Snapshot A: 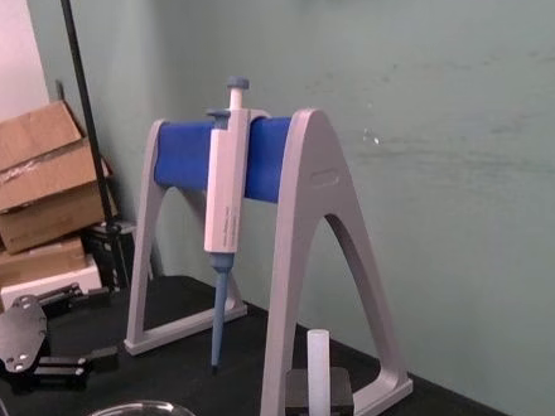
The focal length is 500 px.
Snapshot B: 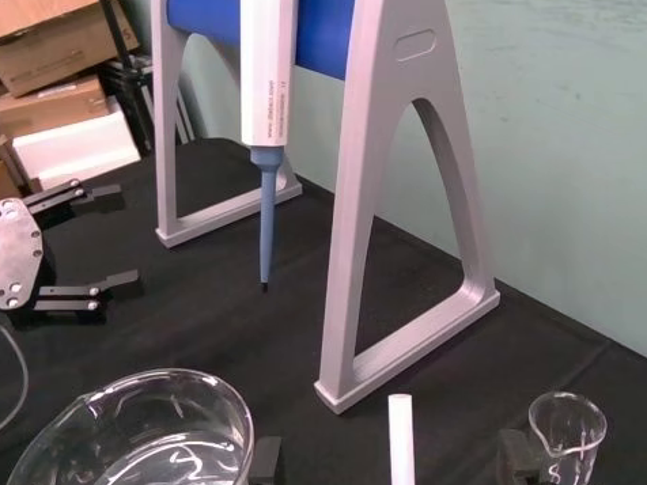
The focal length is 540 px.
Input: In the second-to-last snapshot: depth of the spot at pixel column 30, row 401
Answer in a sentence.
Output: The depth is 532 mm.
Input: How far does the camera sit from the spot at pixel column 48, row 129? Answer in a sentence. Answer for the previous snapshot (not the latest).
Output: It's 1724 mm away.
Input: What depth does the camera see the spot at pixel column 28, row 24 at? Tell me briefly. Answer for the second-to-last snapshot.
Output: Roughly 2364 mm from the viewpoint.
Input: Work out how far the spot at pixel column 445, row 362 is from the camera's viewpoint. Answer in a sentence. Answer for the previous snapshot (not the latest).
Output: That's 800 mm.
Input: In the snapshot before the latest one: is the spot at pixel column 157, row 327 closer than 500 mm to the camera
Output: No
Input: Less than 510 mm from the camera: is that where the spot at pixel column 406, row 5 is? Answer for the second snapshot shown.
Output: Yes
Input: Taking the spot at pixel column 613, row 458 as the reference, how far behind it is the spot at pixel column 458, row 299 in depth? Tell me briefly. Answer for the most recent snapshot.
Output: 111 mm more distance.
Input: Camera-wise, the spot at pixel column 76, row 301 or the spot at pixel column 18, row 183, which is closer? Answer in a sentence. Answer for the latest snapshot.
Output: The spot at pixel column 76, row 301 is closer to the camera.
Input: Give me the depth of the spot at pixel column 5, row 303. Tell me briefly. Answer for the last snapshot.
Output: Roughly 313 mm.
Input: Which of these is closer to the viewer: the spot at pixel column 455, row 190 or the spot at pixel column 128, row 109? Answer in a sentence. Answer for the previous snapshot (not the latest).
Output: The spot at pixel column 455, row 190 is the nearer one.
